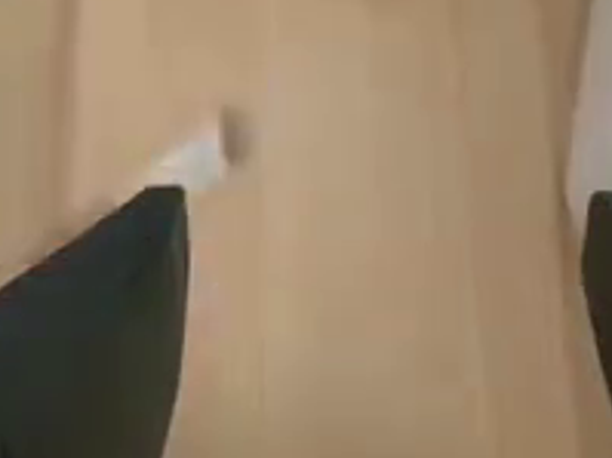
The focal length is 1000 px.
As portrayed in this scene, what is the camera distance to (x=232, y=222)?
0.231 m

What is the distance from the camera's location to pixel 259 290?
229mm

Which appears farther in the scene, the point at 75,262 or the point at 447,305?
the point at 447,305

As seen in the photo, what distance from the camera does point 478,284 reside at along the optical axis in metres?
0.230

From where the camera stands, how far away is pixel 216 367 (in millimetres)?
225

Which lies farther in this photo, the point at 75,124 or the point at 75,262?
the point at 75,124

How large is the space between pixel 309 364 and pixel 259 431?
18 mm

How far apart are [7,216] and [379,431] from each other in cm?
9.7

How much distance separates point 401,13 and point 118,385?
0.591ft

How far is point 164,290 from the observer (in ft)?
0.300

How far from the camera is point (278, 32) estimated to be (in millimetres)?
241

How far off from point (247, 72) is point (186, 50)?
1.6 centimetres

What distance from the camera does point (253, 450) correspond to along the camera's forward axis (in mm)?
222

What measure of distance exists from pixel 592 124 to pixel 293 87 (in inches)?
2.76

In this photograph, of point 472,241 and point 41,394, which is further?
point 472,241

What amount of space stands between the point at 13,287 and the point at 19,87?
0.168 meters

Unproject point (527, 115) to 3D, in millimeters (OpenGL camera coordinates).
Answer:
(53, 28, -239)

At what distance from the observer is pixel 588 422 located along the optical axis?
0.739 ft

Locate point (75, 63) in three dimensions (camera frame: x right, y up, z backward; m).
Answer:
(-0.056, 0.040, -0.238)

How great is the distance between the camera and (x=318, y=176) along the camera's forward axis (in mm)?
234

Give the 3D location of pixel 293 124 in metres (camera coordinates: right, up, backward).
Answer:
(-0.003, 0.025, -0.236)
